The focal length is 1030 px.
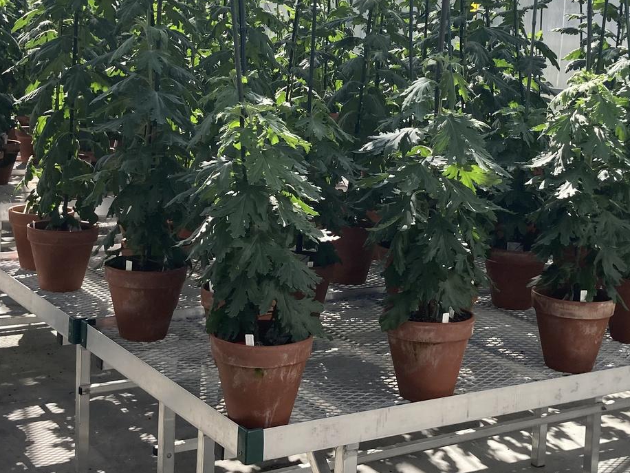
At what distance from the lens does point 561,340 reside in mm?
2953

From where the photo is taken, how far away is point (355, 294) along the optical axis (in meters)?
3.81

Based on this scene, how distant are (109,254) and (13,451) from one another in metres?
1.25

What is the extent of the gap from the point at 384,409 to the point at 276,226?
21.5 inches

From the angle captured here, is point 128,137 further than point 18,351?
No

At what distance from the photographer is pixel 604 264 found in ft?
9.67

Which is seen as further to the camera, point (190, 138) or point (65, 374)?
point (65, 374)

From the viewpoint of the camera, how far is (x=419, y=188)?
2615 mm

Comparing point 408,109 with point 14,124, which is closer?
point 408,109

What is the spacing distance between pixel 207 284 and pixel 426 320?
58 cm

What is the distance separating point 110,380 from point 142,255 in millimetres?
2248

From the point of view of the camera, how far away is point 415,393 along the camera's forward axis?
2779 millimetres

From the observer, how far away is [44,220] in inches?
147

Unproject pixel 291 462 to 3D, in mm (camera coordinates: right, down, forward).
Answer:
(-86, 870, 4133)

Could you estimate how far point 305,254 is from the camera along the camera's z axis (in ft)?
11.4

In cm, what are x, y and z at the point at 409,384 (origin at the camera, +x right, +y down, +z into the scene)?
(25, 39, 278)

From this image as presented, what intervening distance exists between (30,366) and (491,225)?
111 inches

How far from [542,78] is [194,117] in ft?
4.81

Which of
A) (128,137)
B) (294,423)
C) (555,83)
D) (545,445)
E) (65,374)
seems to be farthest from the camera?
(555,83)

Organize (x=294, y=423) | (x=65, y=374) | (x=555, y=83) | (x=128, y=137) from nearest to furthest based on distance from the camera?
(x=294, y=423) → (x=128, y=137) → (x=65, y=374) → (x=555, y=83)

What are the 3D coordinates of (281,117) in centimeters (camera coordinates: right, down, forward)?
(-10, -35, 303)

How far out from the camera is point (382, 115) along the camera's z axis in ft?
11.8

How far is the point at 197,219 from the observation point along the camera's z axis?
276 centimetres
